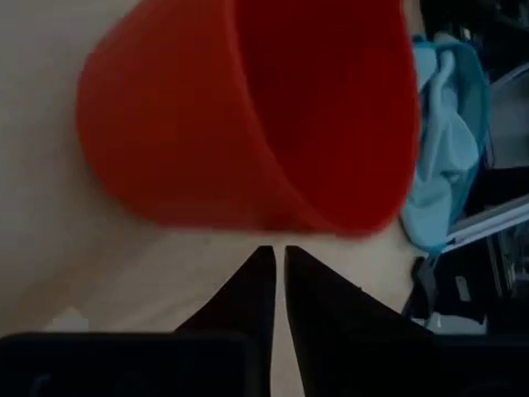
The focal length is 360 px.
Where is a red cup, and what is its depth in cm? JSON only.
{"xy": [249, 165], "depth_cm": 7.7}
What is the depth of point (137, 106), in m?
0.099
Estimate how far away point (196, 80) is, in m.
0.080
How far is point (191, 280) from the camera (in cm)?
16.5
